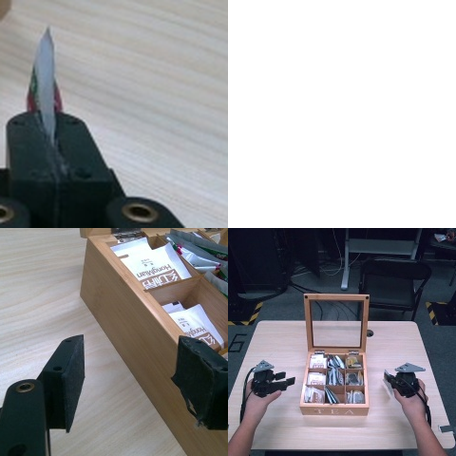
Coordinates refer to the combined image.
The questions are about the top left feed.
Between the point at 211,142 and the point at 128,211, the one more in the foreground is the point at 128,211.
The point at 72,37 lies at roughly 233 mm from the camera.
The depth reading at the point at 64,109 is 206 mm.
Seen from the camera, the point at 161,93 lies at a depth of 222 mm.
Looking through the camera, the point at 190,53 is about 241 mm away.
